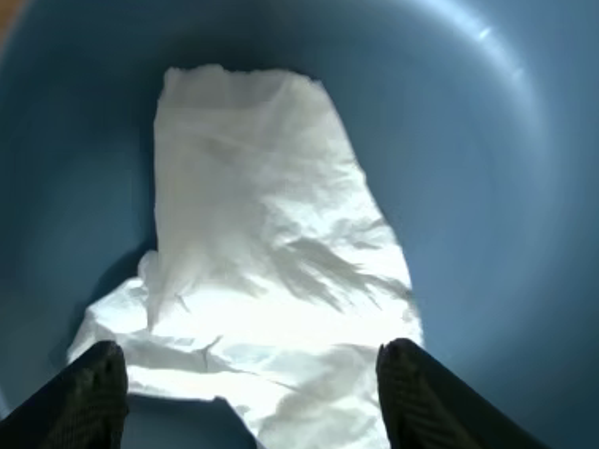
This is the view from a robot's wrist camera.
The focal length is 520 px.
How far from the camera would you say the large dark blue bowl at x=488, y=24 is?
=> Its depth is about 16.3 cm.
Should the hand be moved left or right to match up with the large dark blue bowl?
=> It's right for the large dark blue bowl.
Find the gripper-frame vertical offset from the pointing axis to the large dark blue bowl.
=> Just 4.6 cm up.
